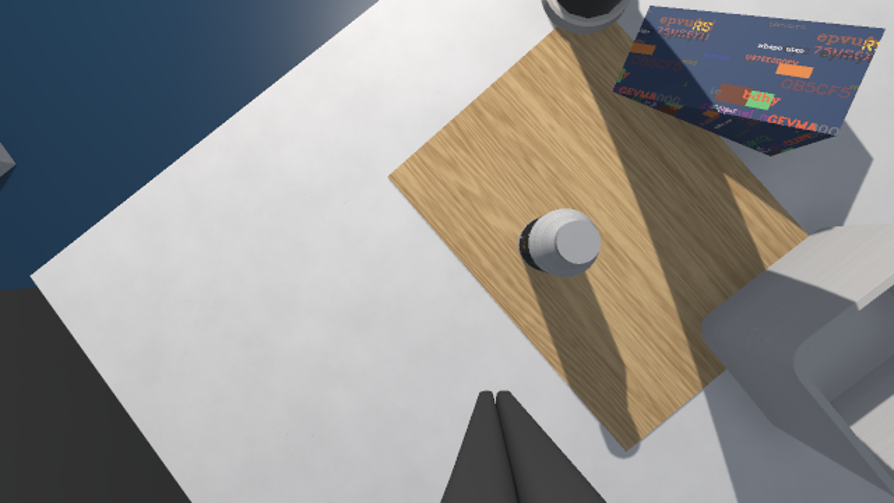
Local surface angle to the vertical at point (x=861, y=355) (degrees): 90
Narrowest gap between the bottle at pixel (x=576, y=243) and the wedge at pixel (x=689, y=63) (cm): 14
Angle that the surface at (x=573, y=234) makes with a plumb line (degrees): 90
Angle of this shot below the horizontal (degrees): 87
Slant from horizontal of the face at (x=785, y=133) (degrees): 89
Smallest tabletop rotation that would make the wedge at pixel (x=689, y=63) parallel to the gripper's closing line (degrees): 24
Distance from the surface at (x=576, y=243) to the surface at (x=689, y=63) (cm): 26
